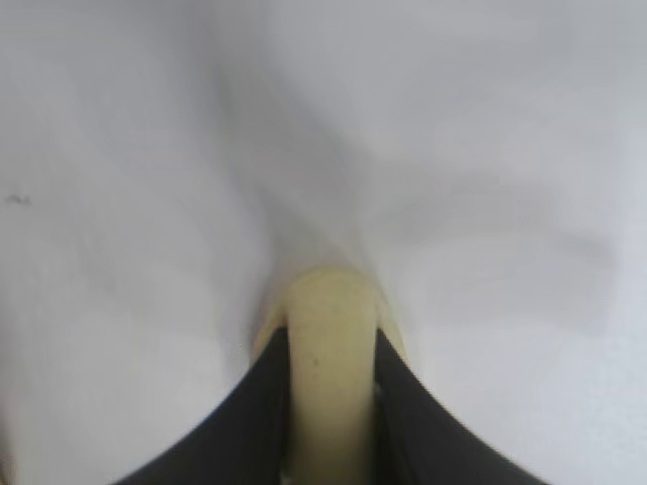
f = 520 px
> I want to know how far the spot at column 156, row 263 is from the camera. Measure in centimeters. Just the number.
14.4
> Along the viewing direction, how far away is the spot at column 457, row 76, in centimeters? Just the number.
11.5
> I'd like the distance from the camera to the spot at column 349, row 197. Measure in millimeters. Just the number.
129
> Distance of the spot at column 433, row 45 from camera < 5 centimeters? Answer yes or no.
no
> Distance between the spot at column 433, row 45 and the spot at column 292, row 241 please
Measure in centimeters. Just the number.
5.8
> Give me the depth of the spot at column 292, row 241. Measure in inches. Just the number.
5.3
